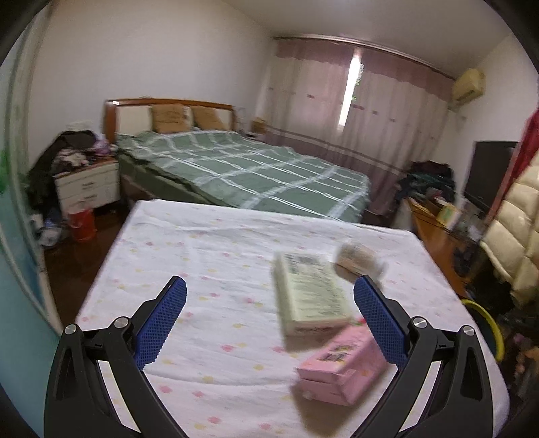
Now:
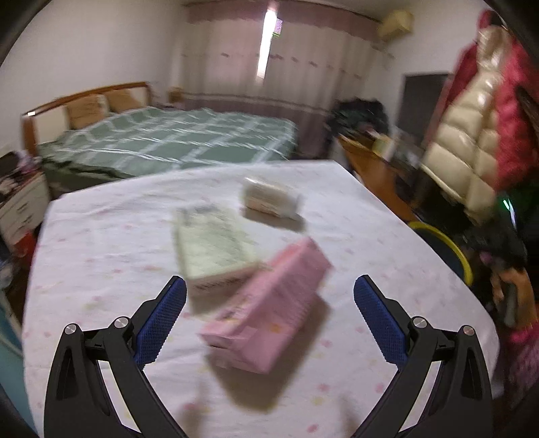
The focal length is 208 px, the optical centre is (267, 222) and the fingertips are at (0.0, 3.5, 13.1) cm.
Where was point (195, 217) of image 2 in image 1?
[299, 265]
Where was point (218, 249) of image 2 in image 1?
[320, 299]
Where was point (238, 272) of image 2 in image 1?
[333, 322]
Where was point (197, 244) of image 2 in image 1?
[302, 291]
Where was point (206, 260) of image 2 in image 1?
[311, 307]
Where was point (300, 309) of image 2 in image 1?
[380, 360]
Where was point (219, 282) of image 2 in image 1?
[315, 328]
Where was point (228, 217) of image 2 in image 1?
[326, 272]
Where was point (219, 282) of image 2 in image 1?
[316, 328]
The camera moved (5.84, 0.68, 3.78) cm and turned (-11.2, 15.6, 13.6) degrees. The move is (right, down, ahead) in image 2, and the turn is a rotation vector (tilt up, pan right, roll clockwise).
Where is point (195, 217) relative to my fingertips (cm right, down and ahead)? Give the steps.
Same point in image 1: (299, 265)
Lens distortion: too large to triangulate
Depth by eye ~ 22.8 cm
Right of the camera ~ -8.2 cm
Down from the camera ~ -0.6 cm
From the fingertips = (right, down, depth) - fingertips = (-8.2, -0.6, 22.8) - (0.0, 3.5, 13.1) = (-8.2, -4.1, 9.7) cm
Would closing now pinch that exact spot? no
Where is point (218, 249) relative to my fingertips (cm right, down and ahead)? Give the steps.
Same point in image 1: (320, 299)
Lens distortion: too large to triangulate
Depth by eye ~ 19.7 cm
Right of the camera = (x - centre x) * depth / focal length = (218 - 267) * 19.7 / 208 = -4.6 cm
Down from the camera = (y - centre y) * depth / focal length = (249 - 222) * 19.7 / 208 = 2.6 cm
From the fingertips = (right, down, depth) - fingertips = (-4.6, 2.6, 19.7) - (0.0, 3.5, 13.1) = (-4.6, -0.9, 6.6) cm
Would closing now pinch that exact spot? no
